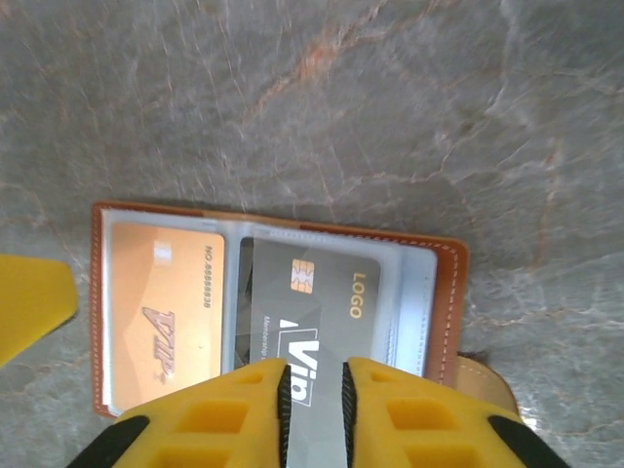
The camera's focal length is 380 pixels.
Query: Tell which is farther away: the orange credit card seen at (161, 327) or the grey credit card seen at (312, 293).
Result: the orange credit card
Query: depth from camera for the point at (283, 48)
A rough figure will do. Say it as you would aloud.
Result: fourteen centimetres
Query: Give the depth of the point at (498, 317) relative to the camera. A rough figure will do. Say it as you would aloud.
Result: thirteen centimetres
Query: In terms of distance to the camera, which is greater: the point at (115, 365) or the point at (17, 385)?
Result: the point at (17, 385)
